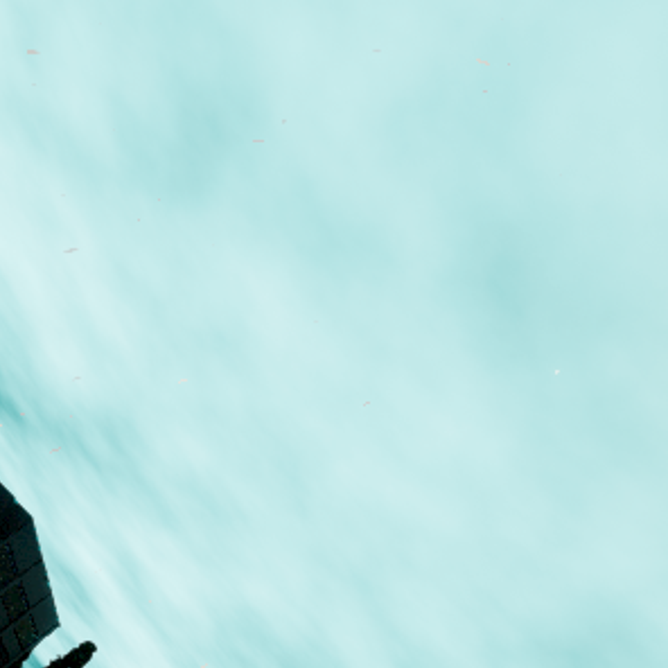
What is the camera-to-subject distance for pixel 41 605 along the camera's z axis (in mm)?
74065

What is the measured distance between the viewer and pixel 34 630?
76957 mm

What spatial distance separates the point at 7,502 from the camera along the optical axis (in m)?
63.3

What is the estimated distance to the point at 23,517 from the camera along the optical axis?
62.4 meters
